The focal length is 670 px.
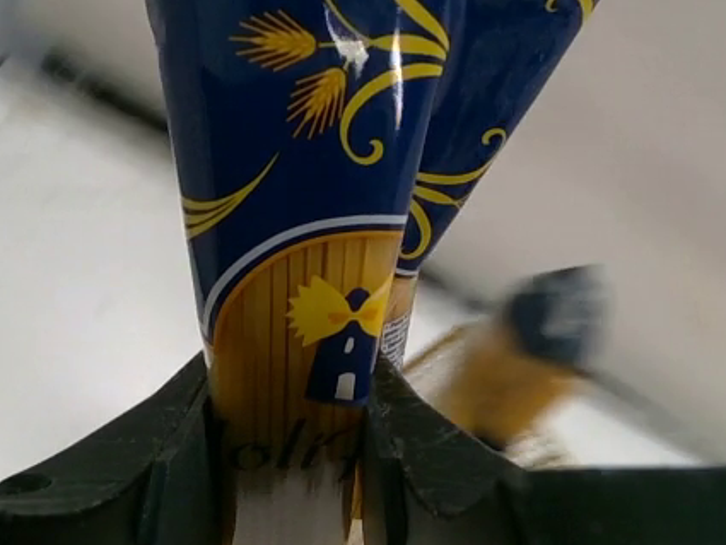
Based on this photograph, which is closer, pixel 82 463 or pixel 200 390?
pixel 82 463

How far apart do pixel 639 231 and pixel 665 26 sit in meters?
0.213

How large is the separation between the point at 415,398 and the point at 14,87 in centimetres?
60.0

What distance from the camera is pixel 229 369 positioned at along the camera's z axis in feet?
0.330

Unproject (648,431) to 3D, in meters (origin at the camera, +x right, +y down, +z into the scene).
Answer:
(0.334, 0.187, 0.801)

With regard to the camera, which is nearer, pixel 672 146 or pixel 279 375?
pixel 279 375

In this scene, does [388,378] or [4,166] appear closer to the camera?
[388,378]

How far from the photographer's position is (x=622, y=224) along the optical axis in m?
0.678

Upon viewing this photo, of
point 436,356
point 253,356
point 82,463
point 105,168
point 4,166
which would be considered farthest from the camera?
point 105,168

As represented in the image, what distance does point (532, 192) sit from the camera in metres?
0.679

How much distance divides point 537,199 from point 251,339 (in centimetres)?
62.1

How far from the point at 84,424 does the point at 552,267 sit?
0.504m

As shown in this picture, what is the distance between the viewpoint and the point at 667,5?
0.521 metres

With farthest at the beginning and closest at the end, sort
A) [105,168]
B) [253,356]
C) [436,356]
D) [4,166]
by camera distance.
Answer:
[105,168] → [4,166] → [436,356] → [253,356]

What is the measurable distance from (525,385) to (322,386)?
0.849ft

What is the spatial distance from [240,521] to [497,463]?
0.186 feet

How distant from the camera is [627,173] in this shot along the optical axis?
0.635m

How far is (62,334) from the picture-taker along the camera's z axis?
49.6 centimetres

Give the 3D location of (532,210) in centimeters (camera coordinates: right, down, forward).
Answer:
(17.1, -6.2, 69.5)

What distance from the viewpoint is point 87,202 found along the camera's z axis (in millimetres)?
562

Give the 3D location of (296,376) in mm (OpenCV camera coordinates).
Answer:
(-10, 16, 101)

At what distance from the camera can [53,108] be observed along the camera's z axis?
1.937 ft

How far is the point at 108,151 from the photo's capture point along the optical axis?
1.965ft
